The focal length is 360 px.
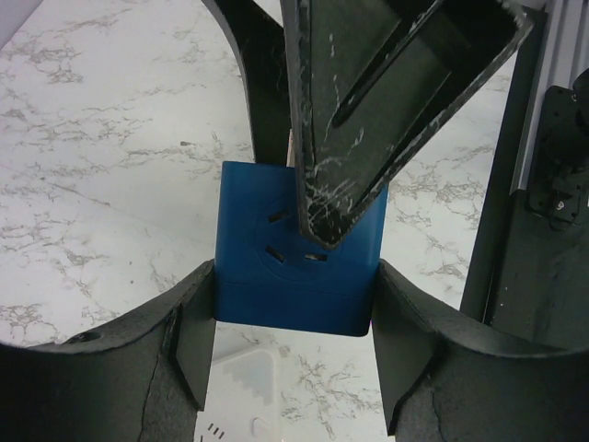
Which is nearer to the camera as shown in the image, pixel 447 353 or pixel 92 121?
pixel 447 353

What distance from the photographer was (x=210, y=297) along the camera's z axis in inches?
4.85

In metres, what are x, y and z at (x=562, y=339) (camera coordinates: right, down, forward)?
(0.288, 0.128, 0.391)

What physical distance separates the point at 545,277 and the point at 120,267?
492 millimetres

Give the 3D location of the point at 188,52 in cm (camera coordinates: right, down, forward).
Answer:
(-16.2, -24.6, 51.9)

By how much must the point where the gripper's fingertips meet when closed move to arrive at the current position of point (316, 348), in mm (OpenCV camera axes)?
(19, 117, 239)

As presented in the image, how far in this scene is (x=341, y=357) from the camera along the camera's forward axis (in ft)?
1.265

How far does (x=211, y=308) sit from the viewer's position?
12.3cm

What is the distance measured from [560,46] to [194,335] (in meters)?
0.669

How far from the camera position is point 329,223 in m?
0.105

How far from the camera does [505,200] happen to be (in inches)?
17.85

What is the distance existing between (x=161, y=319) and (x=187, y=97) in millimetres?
467

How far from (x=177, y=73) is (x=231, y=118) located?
0.363 feet

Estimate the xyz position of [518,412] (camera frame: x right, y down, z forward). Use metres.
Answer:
(0.031, 0.027, 0.050)

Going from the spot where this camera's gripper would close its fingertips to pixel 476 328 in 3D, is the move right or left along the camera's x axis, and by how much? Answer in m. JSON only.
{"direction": "right", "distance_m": 0.040}

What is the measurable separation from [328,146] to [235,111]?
41.7 centimetres

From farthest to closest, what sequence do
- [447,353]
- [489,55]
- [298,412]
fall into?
[298,412] > [489,55] > [447,353]

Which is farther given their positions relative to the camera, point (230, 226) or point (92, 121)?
point (92, 121)

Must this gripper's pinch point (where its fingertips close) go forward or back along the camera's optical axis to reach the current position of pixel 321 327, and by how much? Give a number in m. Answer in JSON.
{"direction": "back", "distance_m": 0.022}

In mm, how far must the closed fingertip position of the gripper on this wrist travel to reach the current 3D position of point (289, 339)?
265

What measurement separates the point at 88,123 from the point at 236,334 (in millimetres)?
341

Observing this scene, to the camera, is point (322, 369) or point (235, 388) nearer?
point (235, 388)

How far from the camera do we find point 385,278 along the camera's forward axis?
117mm

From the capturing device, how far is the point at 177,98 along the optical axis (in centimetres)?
49.1

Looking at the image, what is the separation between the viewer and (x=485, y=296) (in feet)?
1.353

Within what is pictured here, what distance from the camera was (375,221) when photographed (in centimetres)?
12.4

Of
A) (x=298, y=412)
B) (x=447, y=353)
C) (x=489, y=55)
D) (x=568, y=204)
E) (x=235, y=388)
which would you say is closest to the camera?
(x=447, y=353)
